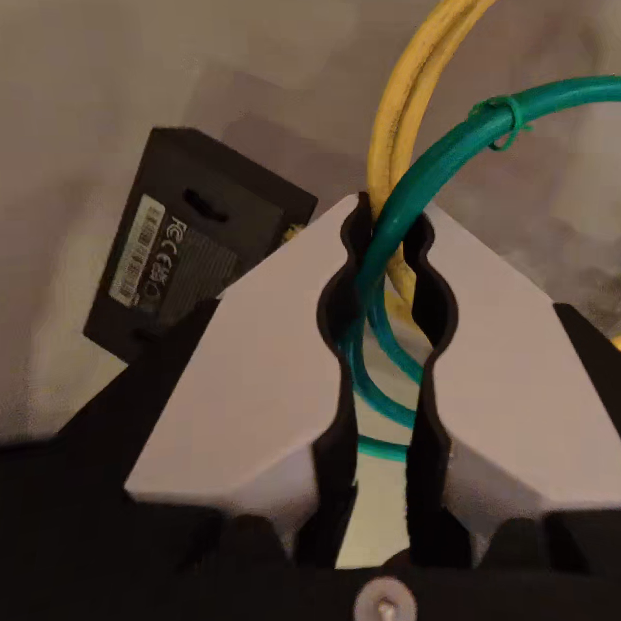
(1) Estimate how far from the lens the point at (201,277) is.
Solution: 18.4cm
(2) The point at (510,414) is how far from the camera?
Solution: 7.3cm
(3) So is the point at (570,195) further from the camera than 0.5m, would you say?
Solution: no
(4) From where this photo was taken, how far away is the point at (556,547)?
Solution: 6.1cm
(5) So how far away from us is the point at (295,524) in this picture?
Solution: 7.9cm
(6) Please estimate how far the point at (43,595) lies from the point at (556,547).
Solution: 5.6cm
